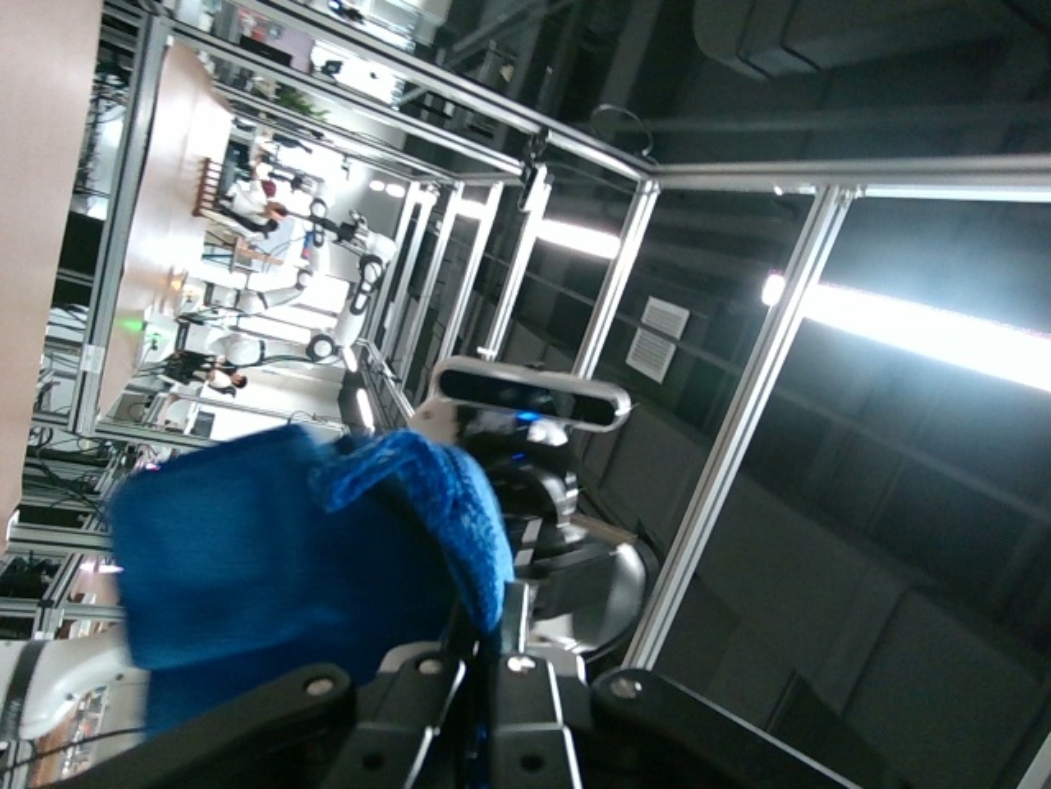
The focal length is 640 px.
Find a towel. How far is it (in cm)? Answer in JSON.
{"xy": [275, 551], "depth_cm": 15.5}
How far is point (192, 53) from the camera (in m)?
1.899
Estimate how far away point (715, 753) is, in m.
0.094
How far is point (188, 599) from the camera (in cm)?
14.8
